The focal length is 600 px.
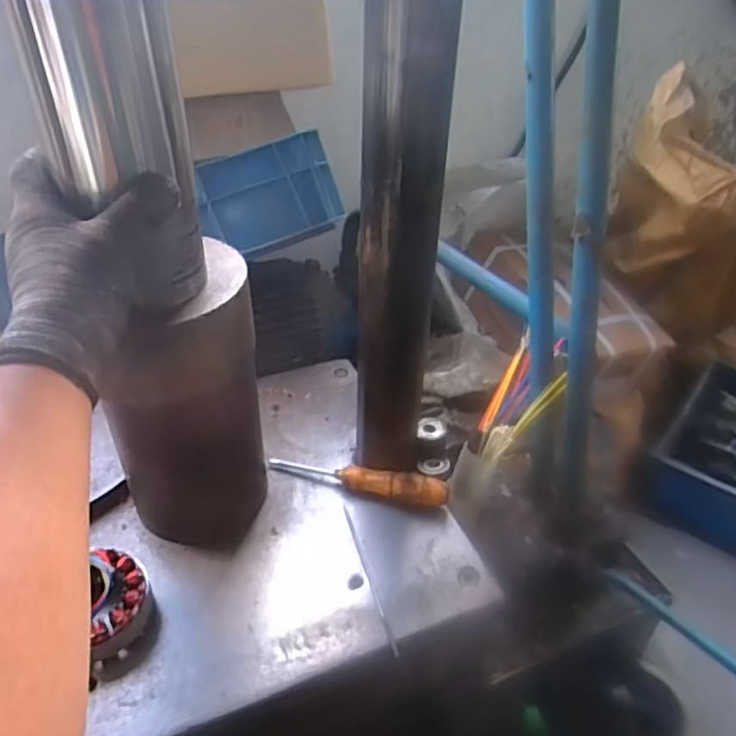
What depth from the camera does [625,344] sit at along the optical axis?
42.53 inches

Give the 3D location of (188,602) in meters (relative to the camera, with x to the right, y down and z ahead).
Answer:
(-0.156, 0.204, 0.524)

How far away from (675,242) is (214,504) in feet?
2.83

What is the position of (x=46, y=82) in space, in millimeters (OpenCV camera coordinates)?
(-182, -162, 341)

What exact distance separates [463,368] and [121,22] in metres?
0.60

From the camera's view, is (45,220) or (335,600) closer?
(45,220)

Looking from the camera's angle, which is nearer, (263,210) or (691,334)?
(263,210)

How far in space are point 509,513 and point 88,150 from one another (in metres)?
0.61

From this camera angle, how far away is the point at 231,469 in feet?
1.79

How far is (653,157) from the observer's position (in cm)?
96.0

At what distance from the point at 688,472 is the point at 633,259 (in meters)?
0.40

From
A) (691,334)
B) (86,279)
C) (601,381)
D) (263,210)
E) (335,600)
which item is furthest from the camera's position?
(691,334)

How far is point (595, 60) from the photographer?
0.46 metres

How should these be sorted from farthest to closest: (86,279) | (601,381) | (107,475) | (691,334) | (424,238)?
(691,334), (601,381), (107,475), (424,238), (86,279)

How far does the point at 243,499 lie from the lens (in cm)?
57.3

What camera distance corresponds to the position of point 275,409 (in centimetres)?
71.7

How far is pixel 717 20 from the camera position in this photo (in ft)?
3.79

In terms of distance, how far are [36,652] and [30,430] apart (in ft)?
0.37

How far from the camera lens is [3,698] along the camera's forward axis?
7.51 inches

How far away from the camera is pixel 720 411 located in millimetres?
1159

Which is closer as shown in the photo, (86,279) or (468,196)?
(86,279)

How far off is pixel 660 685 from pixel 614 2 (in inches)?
29.71

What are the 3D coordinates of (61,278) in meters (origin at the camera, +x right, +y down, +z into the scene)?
(-0.173, -0.051, 0.339)
